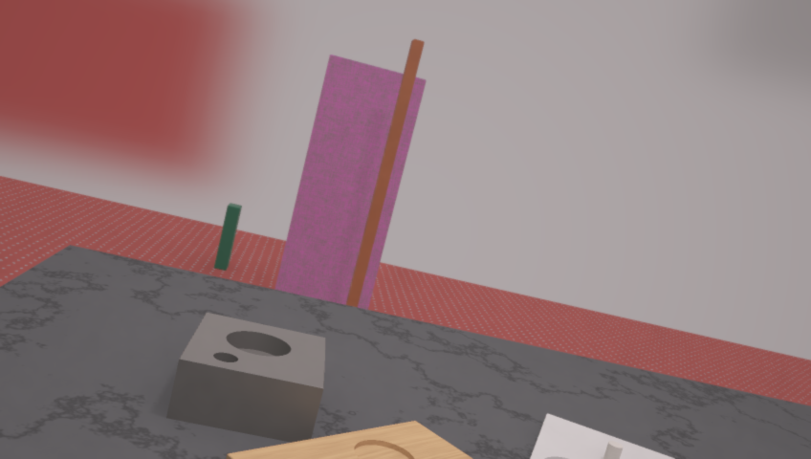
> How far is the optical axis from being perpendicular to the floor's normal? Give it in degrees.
9 deg
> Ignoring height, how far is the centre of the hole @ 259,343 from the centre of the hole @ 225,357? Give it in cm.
4.4 centimetres
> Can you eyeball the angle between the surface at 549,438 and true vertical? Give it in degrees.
90 deg
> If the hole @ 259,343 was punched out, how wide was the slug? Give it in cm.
4.7 centimetres
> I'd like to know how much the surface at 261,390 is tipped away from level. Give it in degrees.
90 deg
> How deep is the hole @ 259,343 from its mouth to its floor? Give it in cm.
1.4 centimetres
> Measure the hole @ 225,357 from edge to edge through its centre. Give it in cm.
1.7 centimetres
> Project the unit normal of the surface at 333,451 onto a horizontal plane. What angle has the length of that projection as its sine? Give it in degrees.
0 deg
